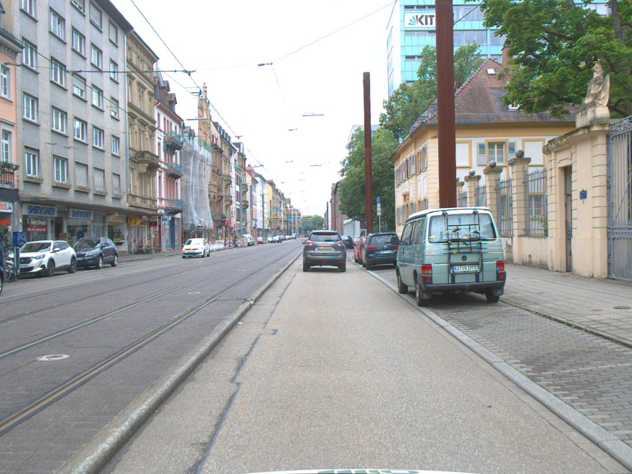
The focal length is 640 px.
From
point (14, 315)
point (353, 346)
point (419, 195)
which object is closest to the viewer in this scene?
point (353, 346)

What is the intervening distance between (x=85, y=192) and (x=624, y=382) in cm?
4300

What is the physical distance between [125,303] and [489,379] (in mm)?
9172

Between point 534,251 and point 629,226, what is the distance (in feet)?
23.2

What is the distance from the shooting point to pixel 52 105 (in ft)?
131

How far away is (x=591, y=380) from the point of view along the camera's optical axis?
6.68m

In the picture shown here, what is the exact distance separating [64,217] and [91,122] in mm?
7970

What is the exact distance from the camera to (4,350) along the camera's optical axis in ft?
27.4

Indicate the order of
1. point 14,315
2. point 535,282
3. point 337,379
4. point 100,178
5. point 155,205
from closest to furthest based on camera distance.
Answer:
point 337,379
point 14,315
point 535,282
point 100,178
point 155,205

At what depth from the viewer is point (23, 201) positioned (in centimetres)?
3521

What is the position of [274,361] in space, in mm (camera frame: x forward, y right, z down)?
(7834, -506, 1451)

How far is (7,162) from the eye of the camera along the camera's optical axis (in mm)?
34102

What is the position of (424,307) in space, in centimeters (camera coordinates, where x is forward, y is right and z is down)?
(1363, 232, 144)

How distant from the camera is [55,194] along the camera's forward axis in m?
40.1

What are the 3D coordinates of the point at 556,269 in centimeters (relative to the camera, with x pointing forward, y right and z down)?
(1991, 760, 99)

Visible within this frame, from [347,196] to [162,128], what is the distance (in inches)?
853

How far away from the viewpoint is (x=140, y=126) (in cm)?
5975

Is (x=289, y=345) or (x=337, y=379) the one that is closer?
(x=337, y=379)

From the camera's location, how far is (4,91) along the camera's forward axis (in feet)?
113

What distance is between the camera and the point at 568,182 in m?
19.2

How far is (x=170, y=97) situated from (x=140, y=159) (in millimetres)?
18657

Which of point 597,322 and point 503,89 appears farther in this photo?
point 503,89

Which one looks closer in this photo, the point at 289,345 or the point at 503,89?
the point at 289,345
